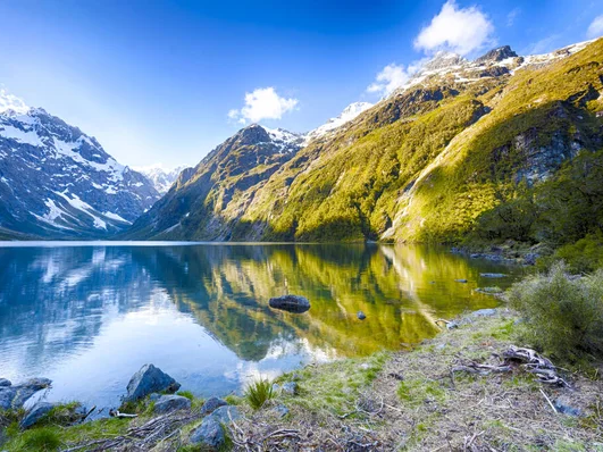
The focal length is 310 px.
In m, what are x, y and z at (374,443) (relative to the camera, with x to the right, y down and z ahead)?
(1.68, 5.10, 7.26)

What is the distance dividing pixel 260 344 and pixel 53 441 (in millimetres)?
12687

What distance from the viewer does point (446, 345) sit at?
16941mm

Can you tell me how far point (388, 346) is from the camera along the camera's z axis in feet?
63.7

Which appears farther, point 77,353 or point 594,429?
point 77,353

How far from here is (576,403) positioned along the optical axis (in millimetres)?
8464

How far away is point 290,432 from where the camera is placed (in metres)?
7.71

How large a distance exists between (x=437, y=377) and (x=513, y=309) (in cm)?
1259

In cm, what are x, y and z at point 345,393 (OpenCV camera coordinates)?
(161, 624, 1148)

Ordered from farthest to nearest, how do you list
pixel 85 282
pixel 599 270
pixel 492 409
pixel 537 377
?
1. pixel 85 282
2. pixel 599 270
3. pixel 537 377
4. pixel 492 409

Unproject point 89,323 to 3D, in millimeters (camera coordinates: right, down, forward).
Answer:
(-19215, 8799, 26668)

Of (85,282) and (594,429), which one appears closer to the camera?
(594,429)

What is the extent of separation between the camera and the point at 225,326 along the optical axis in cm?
2519

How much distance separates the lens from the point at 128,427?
968 cm

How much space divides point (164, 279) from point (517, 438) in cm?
5222

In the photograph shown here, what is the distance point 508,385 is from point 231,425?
881 cm

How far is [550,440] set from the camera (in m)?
6.96

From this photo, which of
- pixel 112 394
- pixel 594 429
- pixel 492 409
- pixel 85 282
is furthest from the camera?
pixel 85 282

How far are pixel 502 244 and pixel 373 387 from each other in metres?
85.3

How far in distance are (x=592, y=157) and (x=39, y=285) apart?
82.8m

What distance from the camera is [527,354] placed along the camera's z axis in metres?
11.7

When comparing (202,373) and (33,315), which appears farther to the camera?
(33,315)

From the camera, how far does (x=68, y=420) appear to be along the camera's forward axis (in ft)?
36.0
